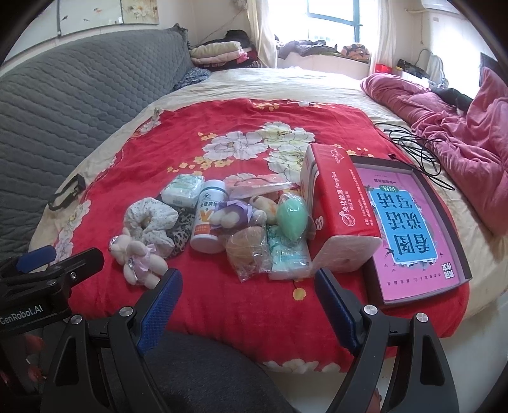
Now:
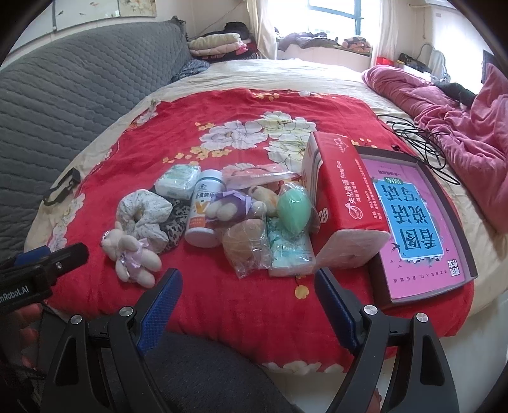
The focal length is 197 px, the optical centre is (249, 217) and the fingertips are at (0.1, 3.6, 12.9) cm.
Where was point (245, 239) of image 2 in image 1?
[247, 245]
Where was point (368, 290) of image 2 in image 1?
[363, 292]
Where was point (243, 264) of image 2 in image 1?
[245, 268]
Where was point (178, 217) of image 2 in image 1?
[183, 224]
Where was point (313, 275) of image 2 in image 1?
[311, 278]
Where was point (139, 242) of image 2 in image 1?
[147, 248]
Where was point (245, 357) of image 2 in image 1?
[246, 357]
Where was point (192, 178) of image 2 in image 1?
[196, 188]
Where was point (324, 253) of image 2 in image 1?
[320, 258]
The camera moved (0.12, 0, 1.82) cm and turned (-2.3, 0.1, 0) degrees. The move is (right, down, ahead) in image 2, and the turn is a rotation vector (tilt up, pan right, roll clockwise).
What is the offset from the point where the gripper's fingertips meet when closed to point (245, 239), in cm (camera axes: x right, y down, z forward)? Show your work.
Match in image 1: (247, 245)
Lens distortion: small
Corrected for the turn = (247, 245) rotated by (2.3, -0.1, 0) degrees = (247, 237)
Disparity in x = 247 - 245 = 2 px, too small to triangulate
Depth ≈ 20.8 cm
Right of the camera = (x - centre x) · depth / focal length = (245 - 249) · 20.8 / 197 = -0.4 cm
Down from the camera = (y - centre y) · depth / focal length = (239 - 217) · 20.8 / 197 = 2.3 cm
Offset = (right, down, depth) - fingertips = (-0.4, 2.3, 20.8) - (0.1, 3.6, 12.9) = (-0.5, -1.3, 7.9) cm
Would closing now pinch that exact spot? no
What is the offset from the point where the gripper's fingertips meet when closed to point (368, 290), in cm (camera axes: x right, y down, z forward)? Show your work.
Match in image 1: (363, 292)
Lens distortion: too large to triangulate
Depth ≈ 20.0 cm
Right of the camera ≈ 14.8 cm
Down from the camera ≈ 9.1 cm
Offset = (right, down, depth) - fingertips = (14.8, 9.1, 20.0) - (0.1, 3.6, 12.9) = (14.7, 5.5, 7.1) cm
Would closing now pinch that exact spot? no
